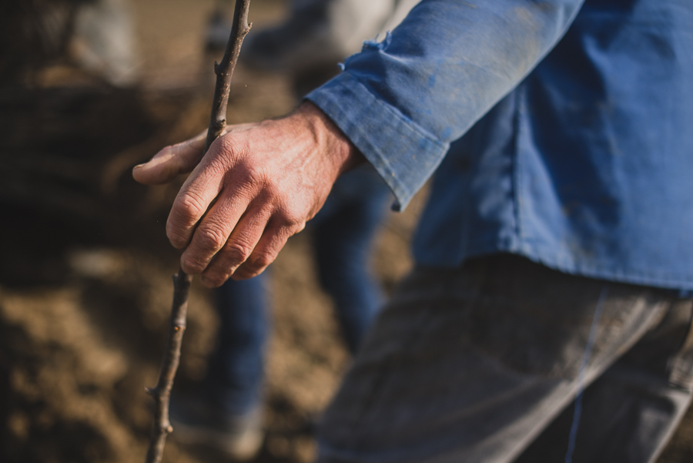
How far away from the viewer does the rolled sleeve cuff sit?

Its depth is about 541 millimeters.

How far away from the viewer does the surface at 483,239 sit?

Its depth is about 676 millimeters.

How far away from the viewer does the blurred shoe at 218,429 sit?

Its depth is about 1168 millimeters.

